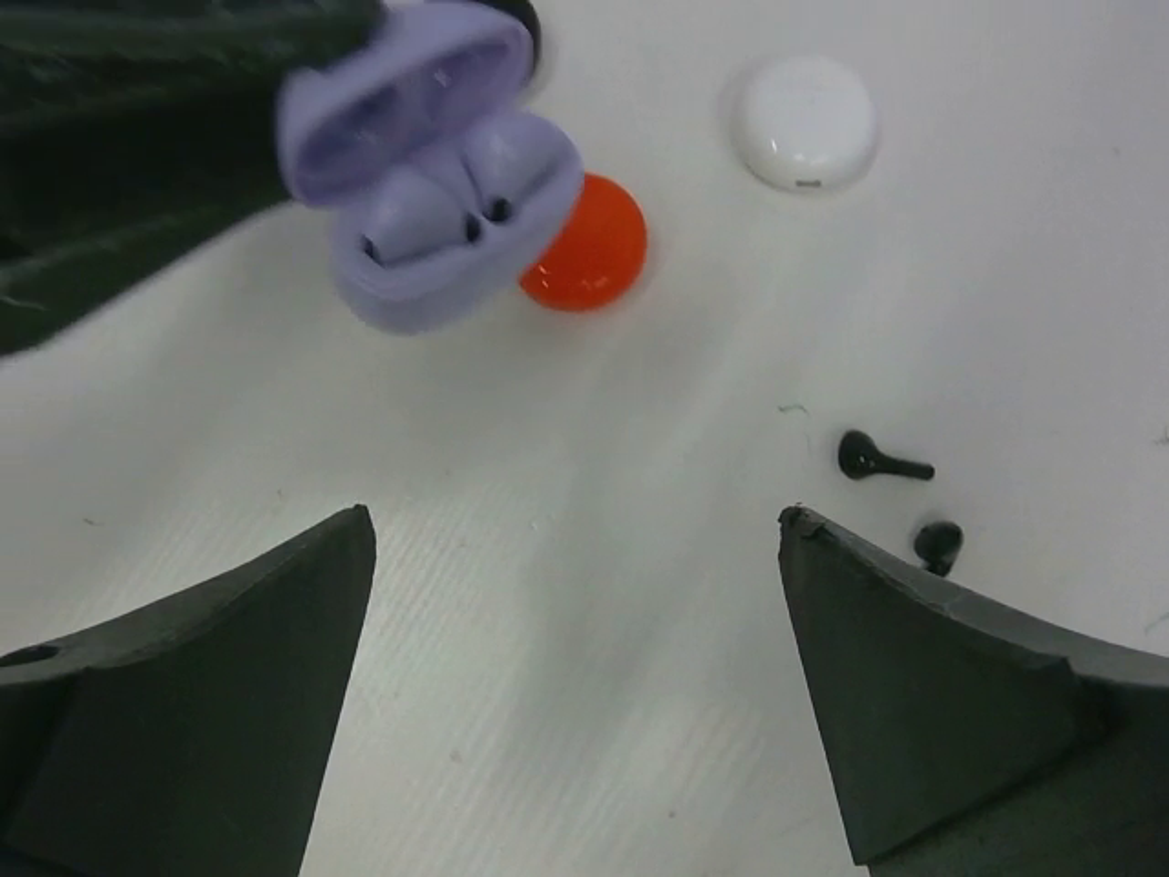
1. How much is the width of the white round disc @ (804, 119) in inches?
1.9
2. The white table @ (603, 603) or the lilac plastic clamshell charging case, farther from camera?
white table
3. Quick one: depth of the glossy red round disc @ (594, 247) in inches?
9.3
